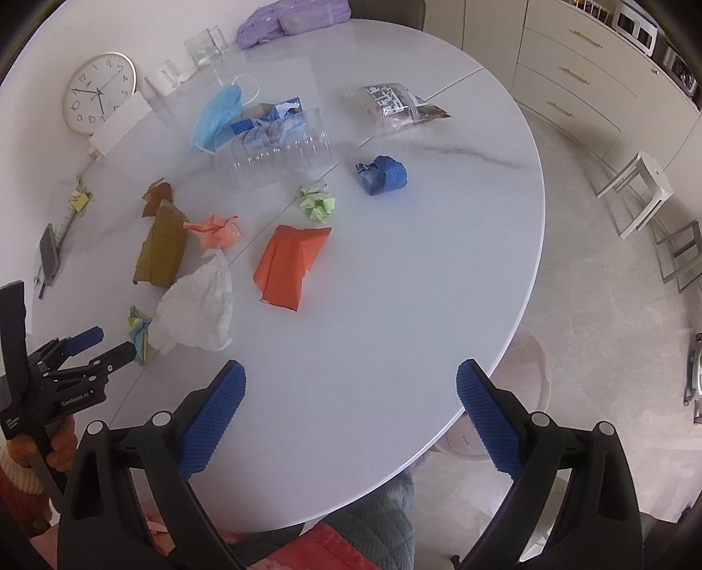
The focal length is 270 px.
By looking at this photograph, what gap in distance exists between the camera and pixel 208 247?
25.0 centimetres

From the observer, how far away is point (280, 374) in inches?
8.31

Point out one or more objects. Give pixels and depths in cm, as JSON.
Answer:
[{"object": "bottle", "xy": [281, 148], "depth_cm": 23.2}, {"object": "bin", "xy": [526, 373], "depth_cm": 42.2}, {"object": "mask", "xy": [219, 114], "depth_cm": 29.1}, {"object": "table", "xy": [438, 307], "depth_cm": 21.2}, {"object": "carton", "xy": [263, 120], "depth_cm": 26.0}]

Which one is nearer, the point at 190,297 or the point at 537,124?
the point at 190,297

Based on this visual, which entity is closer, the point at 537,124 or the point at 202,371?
the point at 202,371

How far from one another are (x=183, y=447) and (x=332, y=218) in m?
0.227

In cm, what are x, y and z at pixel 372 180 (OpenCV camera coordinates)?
(2.1, -10.2, 24.2)

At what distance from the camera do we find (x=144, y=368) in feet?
0.755

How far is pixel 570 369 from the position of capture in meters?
0.787

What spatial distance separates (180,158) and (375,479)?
0.495 meters

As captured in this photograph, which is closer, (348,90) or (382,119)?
(382,119)

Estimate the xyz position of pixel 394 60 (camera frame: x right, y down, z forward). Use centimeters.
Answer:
(8.0, -41.6, 35.7)

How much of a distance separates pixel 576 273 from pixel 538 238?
1079mm

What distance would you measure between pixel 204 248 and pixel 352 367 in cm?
19.0

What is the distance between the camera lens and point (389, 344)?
0.208 m

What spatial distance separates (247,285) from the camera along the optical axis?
242mm

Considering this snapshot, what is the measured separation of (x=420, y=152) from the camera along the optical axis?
0.267m

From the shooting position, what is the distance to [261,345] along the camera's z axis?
0.726ft
